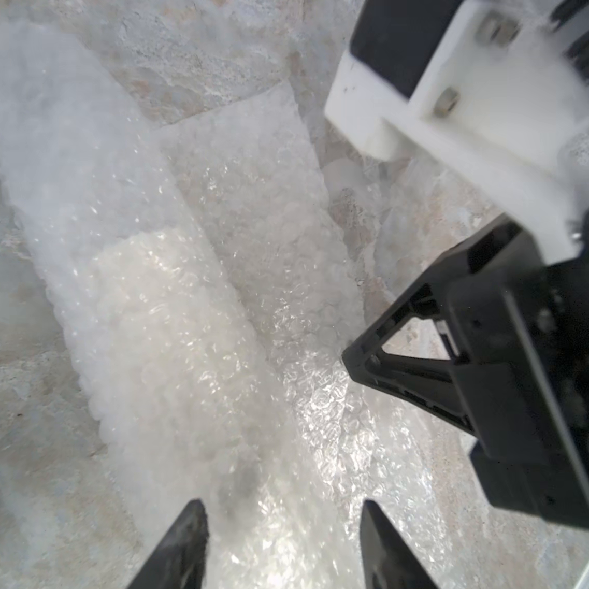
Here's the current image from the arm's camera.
How far laterally do the gripper fingers have to travel to be aligned with the bubble wrap at [241, 154] in cm? -> Left 2.5 cm.
Tell me the along-axis distance from the gripper's tips to the bubble wrap at [241, 154]. Answer in cm. -> 16.0 cm.
In the gripper's own coordinates, how far up or down is the bubble wrap at [241, 154] from its approach axis in cm? -> Up 7.5 cm.
